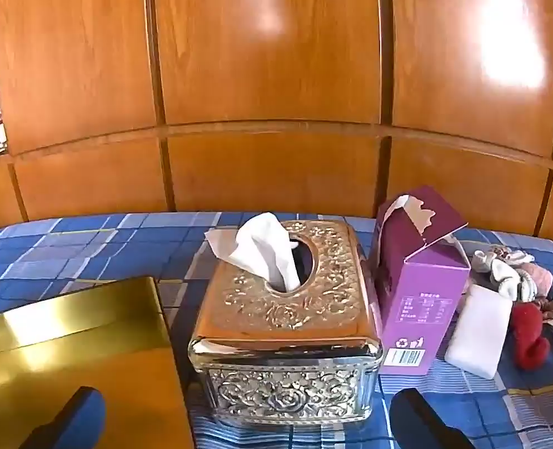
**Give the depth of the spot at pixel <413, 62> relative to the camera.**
The depth is 503 mm.

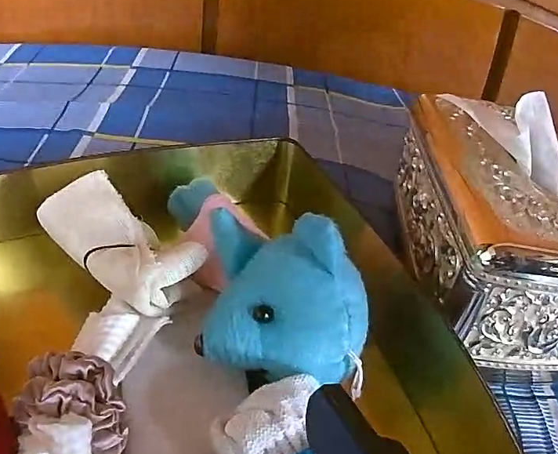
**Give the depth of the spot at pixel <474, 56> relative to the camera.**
The depth is 583 mm.

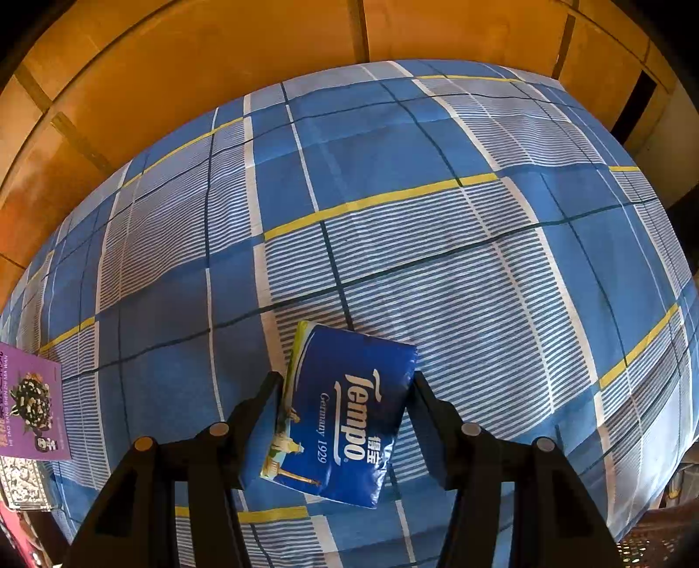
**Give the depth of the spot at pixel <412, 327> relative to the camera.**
The depth is 145 mm.

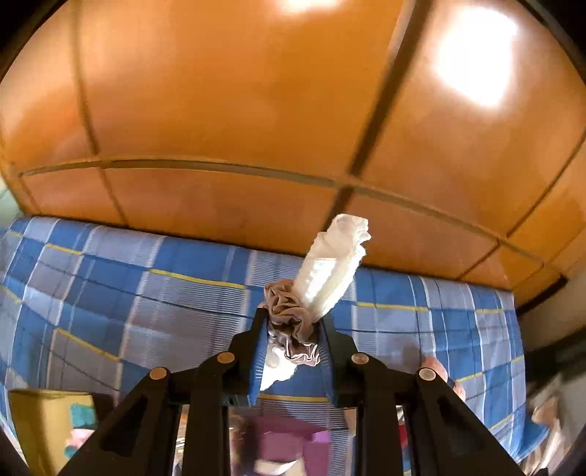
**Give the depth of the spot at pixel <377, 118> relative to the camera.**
The depth is 196 mm.

